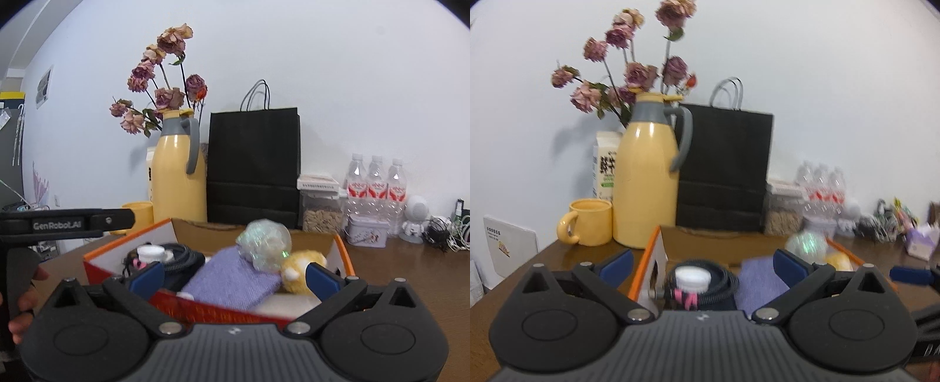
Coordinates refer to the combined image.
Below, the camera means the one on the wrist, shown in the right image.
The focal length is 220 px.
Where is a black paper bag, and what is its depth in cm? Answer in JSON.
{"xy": [725, 167], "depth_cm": 55.2}
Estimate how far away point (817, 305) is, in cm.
5.9
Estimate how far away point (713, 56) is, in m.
0.590
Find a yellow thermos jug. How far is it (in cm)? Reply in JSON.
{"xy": [646, 176], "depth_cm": 40.3}
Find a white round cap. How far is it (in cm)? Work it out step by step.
Location: (692, 278)
Endpoints: (674, 278), (711, 281)
Span in the image = √((711 − 674)² + (281 − 278)²) = 37 px
Physical span ≈ 4.2 cm
Distance from the camera = focal length × physical span ÷ span in the image = 220 × 4.2 ÷ 37 = 25.0 cm
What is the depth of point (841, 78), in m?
0.596
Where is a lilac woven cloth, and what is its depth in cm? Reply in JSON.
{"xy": [760, 279], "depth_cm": 27.3}
